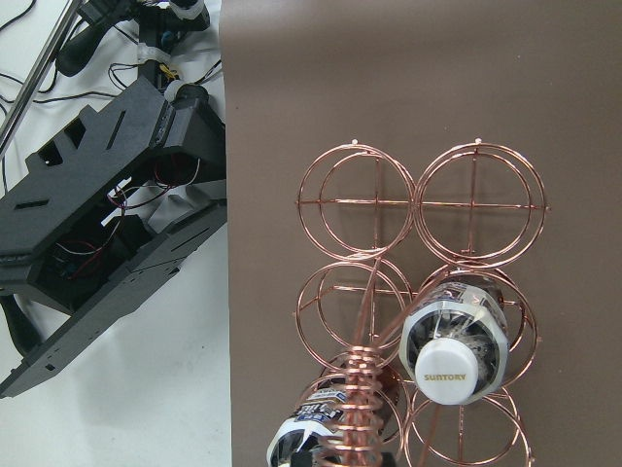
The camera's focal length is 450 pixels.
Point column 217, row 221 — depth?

Roughly 52.8 cm.

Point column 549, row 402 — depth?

Roughly 42.5 cm.

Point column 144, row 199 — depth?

Roughly 61.5 cm.

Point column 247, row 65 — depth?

Roughly 46.4 cm.

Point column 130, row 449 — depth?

Roughly 67.2 cm.

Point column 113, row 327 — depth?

Roughly 66.0 cm.

